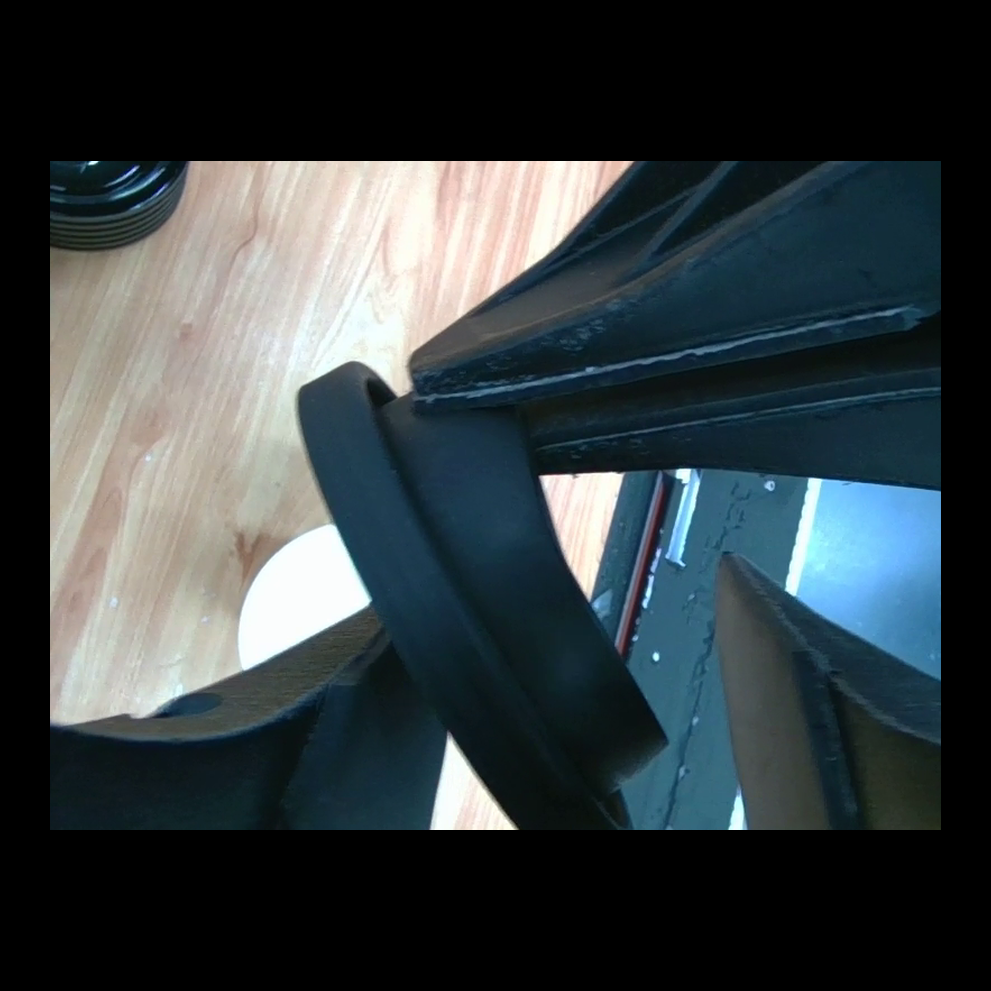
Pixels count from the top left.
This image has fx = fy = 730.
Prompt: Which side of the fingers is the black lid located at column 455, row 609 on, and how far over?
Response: left by 1.5 cm

